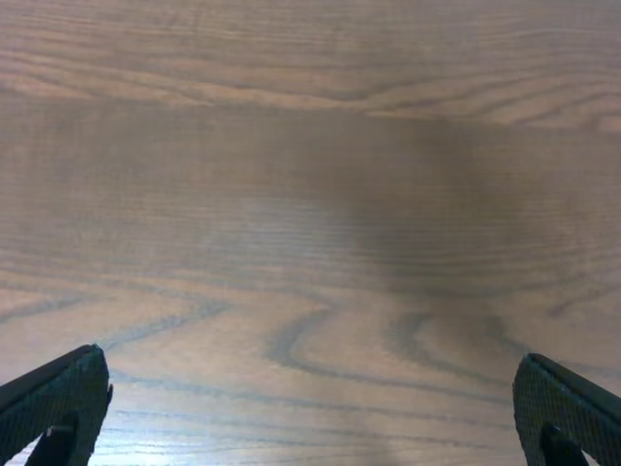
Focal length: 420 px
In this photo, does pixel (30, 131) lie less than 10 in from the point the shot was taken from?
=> No.
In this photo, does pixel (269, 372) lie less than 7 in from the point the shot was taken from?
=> No.
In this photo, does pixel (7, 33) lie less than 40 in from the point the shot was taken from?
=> Yes.
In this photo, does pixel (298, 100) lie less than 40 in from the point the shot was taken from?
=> Yes.
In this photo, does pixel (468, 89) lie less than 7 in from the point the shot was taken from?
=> No.
